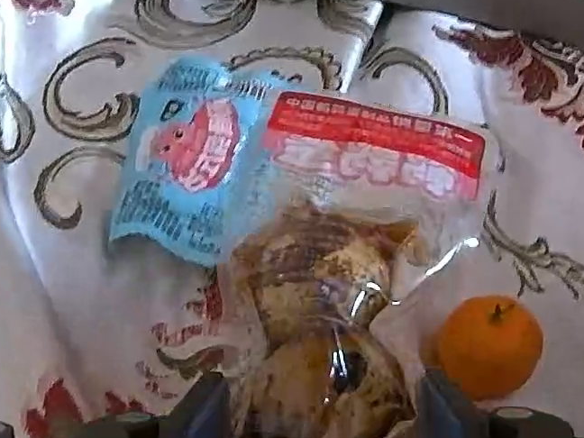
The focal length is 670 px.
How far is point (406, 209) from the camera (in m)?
0.161
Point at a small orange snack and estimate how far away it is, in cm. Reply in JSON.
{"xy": [490, 341], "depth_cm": 21.9}
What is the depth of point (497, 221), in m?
0.280
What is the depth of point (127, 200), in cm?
22.7
